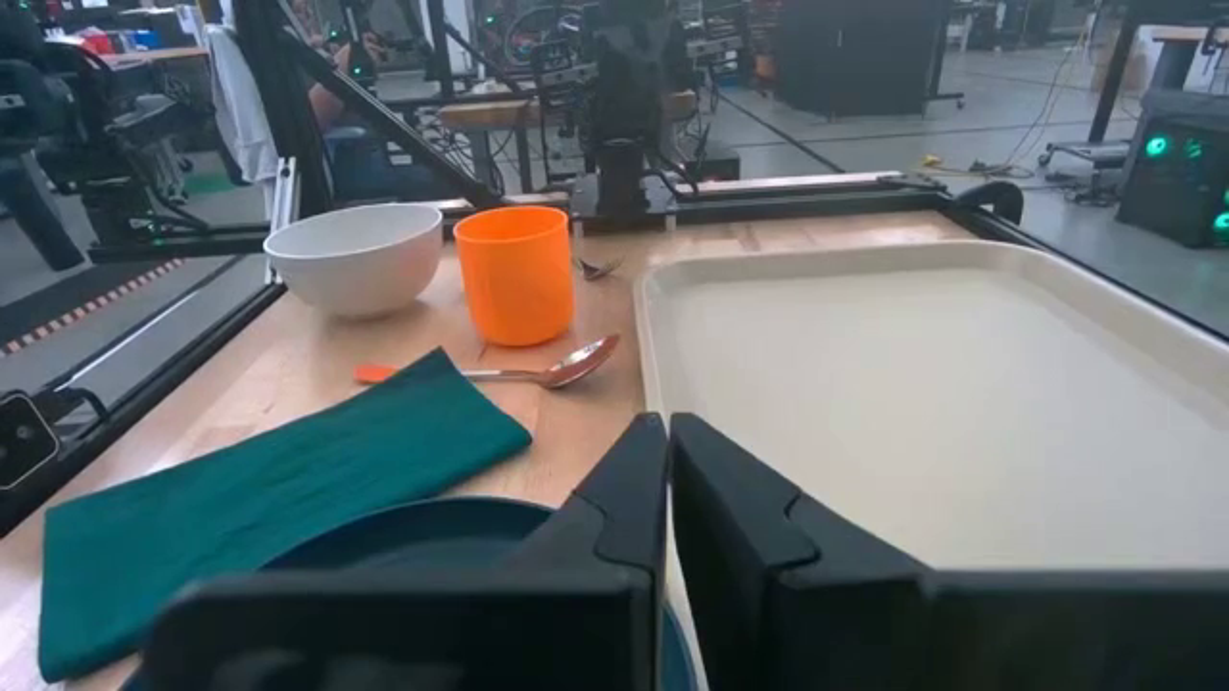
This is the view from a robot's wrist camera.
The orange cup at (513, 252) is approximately 0.08 meters in width.
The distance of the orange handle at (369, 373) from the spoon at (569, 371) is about 0.16 meters.
